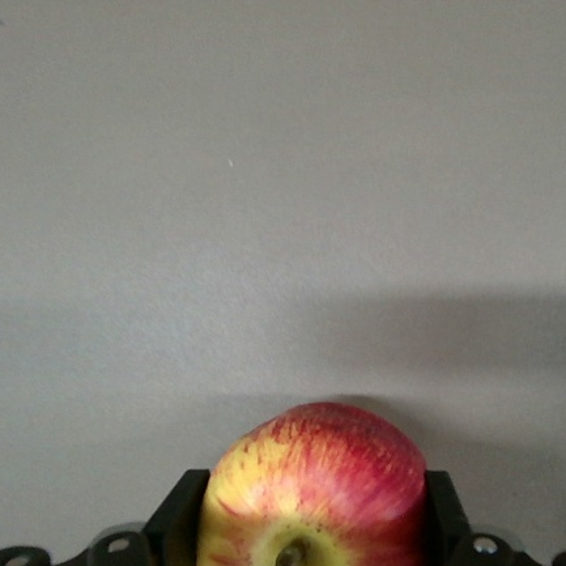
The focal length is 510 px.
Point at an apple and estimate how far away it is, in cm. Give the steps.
Pixel: (313, 526)
Endpoints: (201, 515), (424, 515)
Size in pixels = 424 - 201 = 223 px
Real size ≈ 6.1 cm
Depth = focal length · real size / size in pixels = 510 · 6.1 / 223 = 14.0 cm
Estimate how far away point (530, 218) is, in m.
0.193
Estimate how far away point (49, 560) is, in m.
0.108
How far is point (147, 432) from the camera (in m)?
0.206
